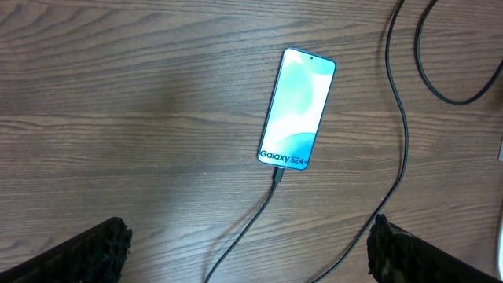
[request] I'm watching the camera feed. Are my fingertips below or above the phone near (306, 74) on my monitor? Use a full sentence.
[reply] In the picture, the fingertips are below the phone near (306, 74).
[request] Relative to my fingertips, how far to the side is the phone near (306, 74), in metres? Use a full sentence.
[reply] With respect to the gripper tips, the lateral displacement of the phone near (306, 74) is 0.073 metres right.
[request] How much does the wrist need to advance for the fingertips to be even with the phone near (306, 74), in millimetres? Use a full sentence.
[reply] The forward offset of the phone near (306, 74) from the gripper's fingertips along the gripper's pointing direction is 275 millimetres.
